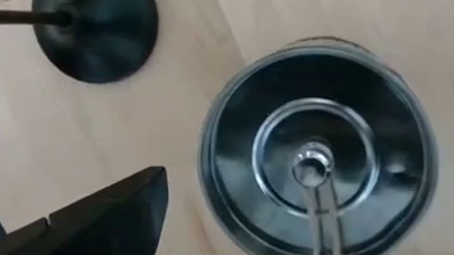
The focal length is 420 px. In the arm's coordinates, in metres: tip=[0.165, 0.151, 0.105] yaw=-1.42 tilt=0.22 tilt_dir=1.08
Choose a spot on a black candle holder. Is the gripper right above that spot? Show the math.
Black candle holder: pixel (92, 14)
Spot straight below the gripper: (338, 95)
Error right in the image ≈ -0.127 m
Error up in the image ≈ 0.043 m
Image right, in the arm's axes = (cos(yaw), sin(yaw)) = (cos(-1.42), sin(-1.42)) = (0.150, -0.989)
Image up, in the arm's axes = (-sin(yaw), cos(yaw)) = (0.989, 0.150)
Move = error right × image right + error up × image up = -0.127 × (0.150, -0.989) + 0.043 × (0.989, 0.150) = (0.023, 0.132) m
Target = tip + move = (0.165, 0.151) + (0.023, 0.132) = (0.188, 0.283) m
Length of the move = √(0.023² + 0.132²) = 0.134 m
Lined up (within 0.02 m)? 0.134 ≥ 0.02, so no
